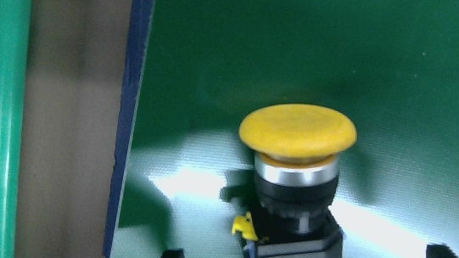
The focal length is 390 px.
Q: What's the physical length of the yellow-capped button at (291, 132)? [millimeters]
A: 40 mm
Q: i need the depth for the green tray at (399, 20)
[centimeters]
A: 14.7 cm
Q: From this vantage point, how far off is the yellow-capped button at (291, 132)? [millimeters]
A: 132 mm
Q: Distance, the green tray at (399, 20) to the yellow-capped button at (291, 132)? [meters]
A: 0.060 m
